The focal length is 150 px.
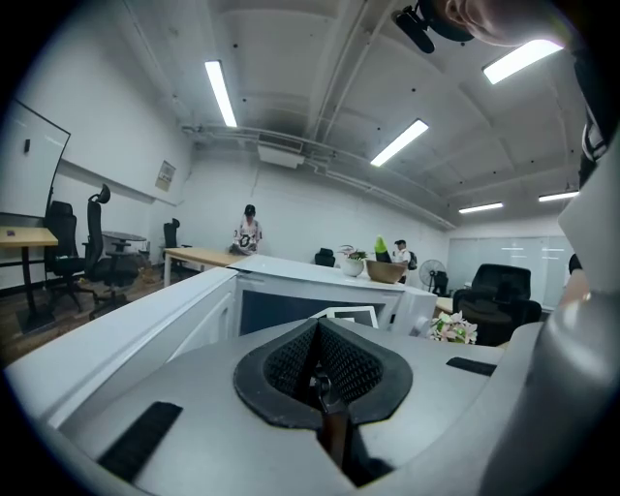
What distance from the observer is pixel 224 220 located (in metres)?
3.049

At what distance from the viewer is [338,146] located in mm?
3121

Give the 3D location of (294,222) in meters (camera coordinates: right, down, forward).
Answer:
(-0.431, -0.591, 3.392)

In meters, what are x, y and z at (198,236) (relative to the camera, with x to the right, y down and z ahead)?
(-2.698, -0.247, 2.910)

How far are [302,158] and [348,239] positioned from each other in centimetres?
218.5

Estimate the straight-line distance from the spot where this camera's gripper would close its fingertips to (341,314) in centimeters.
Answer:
13.5

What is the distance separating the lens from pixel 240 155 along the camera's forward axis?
10.029 feet

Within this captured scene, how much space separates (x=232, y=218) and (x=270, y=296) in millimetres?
3448

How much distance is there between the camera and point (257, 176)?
3.177m

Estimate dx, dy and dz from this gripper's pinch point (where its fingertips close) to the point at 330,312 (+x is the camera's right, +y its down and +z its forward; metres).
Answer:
(0.020, 0.051, 0.113)

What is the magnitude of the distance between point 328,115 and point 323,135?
0.555 metres

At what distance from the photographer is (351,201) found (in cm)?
365.9

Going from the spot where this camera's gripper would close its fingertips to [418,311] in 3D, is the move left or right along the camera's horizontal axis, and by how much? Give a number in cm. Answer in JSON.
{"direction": "right", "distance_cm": 23.5}

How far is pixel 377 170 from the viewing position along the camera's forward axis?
3636 millimetres

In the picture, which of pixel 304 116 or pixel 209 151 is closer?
pixel 304 116

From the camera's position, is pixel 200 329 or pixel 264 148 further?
pixel 264 148

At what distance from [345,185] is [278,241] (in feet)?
7.346

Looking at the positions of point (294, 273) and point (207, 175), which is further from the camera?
point (207, 175)

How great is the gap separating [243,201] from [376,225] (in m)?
3.444

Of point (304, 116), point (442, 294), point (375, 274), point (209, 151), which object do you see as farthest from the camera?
point (442, 294)

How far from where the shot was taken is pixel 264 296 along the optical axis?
0.770ft

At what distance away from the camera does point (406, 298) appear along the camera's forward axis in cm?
29.2

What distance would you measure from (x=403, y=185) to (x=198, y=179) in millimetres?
5643

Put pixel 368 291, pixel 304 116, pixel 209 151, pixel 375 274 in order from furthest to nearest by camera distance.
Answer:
pixel 209 151 → pixel 304 116 → pixel 375 274 → pixel 368 291

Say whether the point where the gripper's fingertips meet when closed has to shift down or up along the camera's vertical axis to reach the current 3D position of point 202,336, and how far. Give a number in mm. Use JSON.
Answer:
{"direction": "down", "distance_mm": 43}

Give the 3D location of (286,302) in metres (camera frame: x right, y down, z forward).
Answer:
(-0.047, 0.097, 0.244)

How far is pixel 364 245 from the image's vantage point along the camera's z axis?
3749 mm
